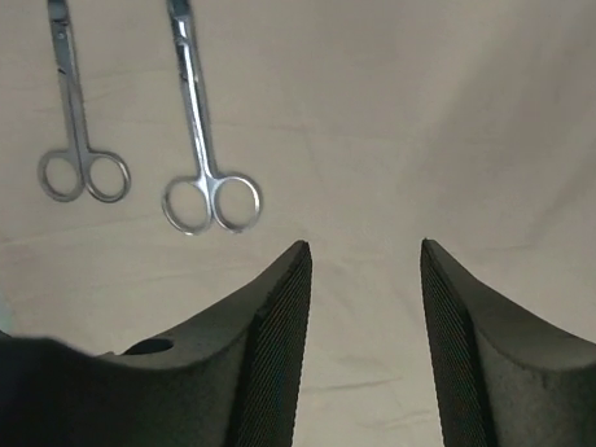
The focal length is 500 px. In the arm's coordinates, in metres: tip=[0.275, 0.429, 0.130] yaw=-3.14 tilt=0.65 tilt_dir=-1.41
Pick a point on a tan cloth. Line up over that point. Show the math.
Tan cloth: pixel (504, 131)
Where the gripper would land: (393, 176)
Error right in the picture ≈ 0.053 m
Error up in the picture ≈ 0.024 m
Picture right, in the arm's axes = (cos(yaw), sin(yaw)) = (cos(-3.14), sin(-3.14)) = (-1.000, -0.002)
Picture up, in the arm's axes = (-sin(yaw), cos(yaw)) = (0.002, -1.000)
Move = error right · picture right + error up · picture up = 0.053 · (-1.000, -0.002) + 0.024 · (0.002, -1.000) = (-0.053, -0.024) m
Target = tip + move = (0.275, 0.429) + (-0.053, -0.024) = (0.222, 0.405) m
Length of the move = √((-0.053)² + (-0.024)²) = 0.058 m
Lined up before the move (within 0.02 m)? 0.058 ≥ 0.02, so no
